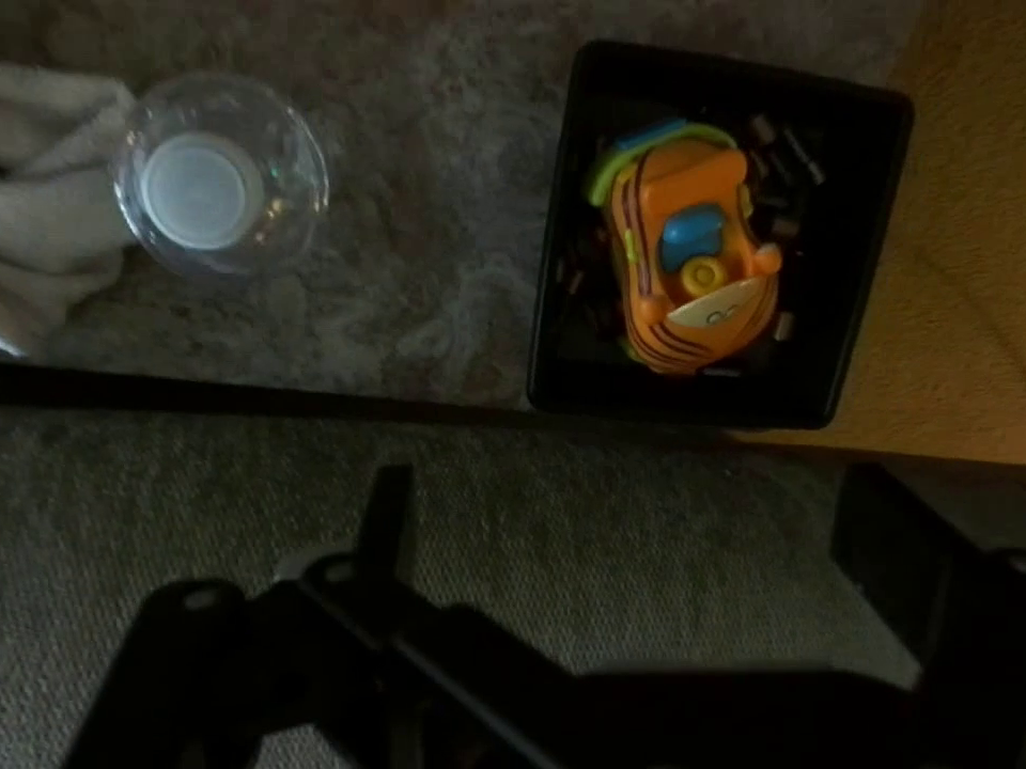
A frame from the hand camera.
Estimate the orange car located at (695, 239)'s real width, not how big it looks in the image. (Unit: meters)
0.063
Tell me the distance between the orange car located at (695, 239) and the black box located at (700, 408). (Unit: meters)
0.098
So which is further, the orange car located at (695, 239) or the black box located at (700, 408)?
black box
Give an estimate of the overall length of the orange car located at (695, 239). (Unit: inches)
4.5
